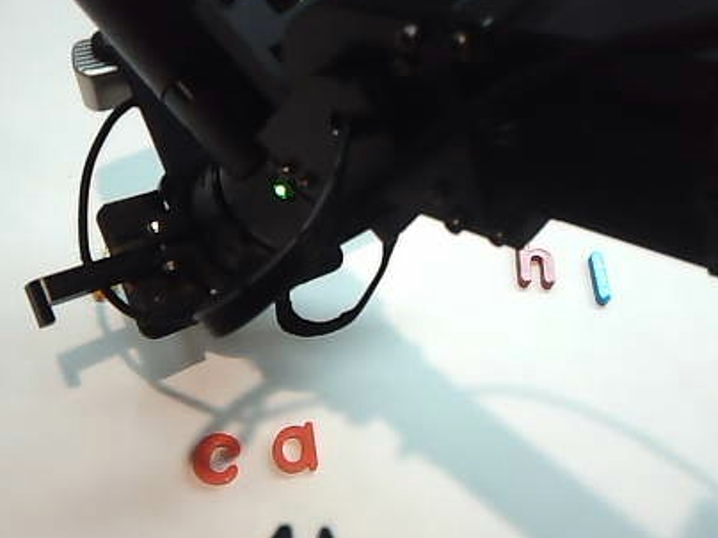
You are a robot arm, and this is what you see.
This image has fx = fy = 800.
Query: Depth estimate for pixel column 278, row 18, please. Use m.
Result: about 0.213 m
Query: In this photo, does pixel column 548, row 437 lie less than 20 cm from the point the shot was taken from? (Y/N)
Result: N
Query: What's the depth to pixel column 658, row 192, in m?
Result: about 0.149 m
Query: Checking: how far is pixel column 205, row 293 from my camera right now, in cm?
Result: about 32.8 cm
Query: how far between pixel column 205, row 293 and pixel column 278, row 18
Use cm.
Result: about 14.4 cm
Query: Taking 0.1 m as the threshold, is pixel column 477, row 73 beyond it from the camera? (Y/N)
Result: Y
